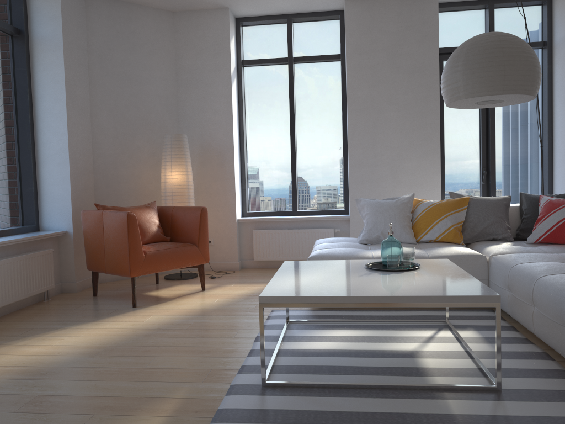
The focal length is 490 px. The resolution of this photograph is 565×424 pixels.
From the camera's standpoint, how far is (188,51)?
5.63 m

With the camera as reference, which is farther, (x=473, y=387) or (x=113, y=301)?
(x=113, y=301)

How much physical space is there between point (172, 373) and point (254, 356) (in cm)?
46

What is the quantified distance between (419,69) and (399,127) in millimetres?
653

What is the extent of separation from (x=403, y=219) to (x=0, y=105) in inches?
147

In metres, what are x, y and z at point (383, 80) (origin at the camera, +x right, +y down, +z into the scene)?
(1.11, -1.44, 5.39)

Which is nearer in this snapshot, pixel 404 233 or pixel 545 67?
pixel 404 233

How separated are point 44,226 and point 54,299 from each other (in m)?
0.75

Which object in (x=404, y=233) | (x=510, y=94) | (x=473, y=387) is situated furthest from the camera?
(x=404, y=233)

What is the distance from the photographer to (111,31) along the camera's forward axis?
519 centimetres

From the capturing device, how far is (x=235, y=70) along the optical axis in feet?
19.0

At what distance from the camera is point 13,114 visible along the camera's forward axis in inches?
180

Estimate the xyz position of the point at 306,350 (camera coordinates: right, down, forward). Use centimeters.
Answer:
(14, 80, 281)

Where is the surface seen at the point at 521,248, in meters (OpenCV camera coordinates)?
(1.81, 0.28, 3.70)

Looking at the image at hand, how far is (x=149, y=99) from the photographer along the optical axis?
5465mm

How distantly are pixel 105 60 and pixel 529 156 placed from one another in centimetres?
486

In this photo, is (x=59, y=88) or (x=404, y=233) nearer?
(x=404, y=233)

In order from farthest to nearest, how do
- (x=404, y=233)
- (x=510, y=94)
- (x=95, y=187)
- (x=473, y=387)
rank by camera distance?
1. (x=95, y=187)
2. (x=404, y=233)
3. (x=510, y=94)
4. (x=473, y=387)

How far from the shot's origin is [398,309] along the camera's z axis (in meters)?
3.65

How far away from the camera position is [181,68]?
564 centimetres

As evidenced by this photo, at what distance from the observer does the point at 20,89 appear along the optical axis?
461 cm

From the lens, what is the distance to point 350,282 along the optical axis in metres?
2.55

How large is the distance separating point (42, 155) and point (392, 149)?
3592mm
